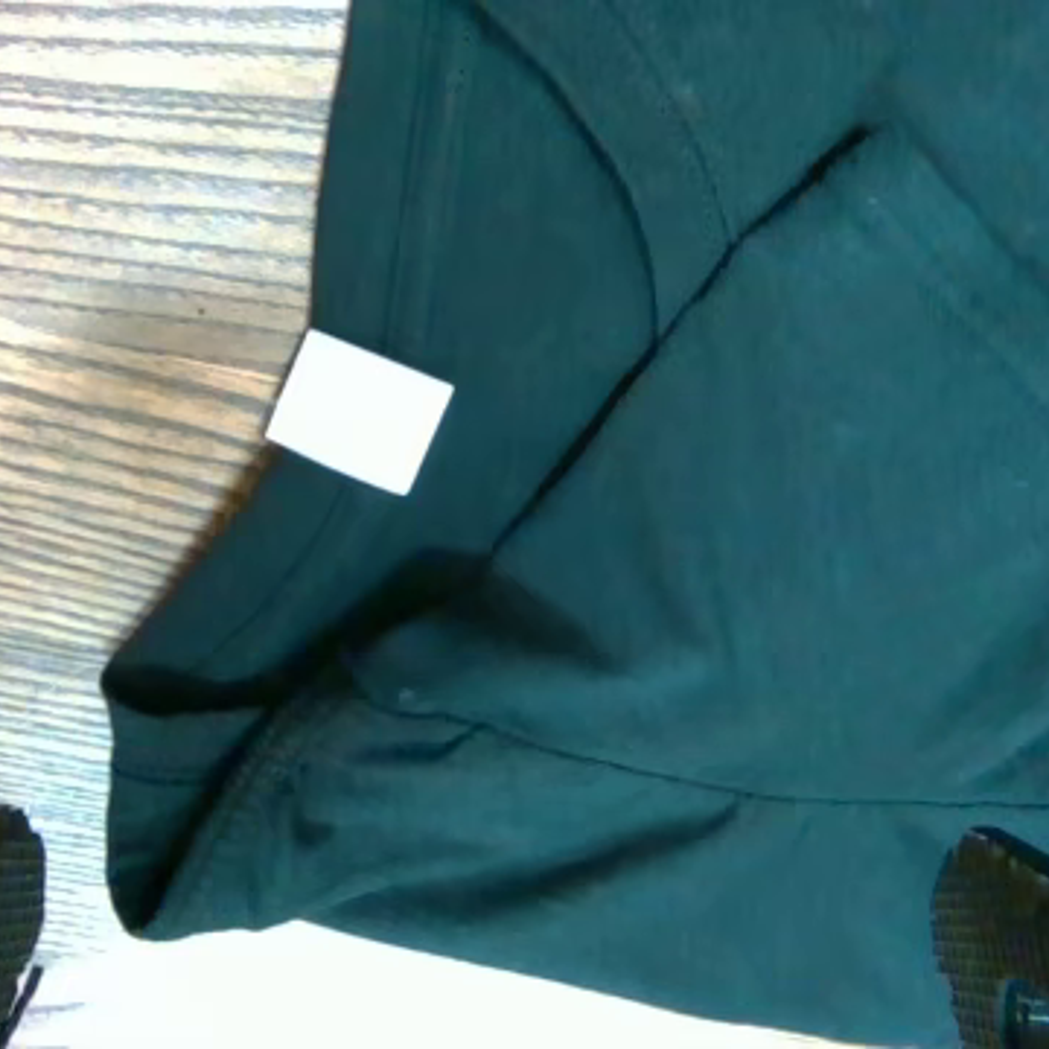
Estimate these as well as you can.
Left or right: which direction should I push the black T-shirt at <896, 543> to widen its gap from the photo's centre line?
right
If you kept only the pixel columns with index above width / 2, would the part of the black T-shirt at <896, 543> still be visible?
yes
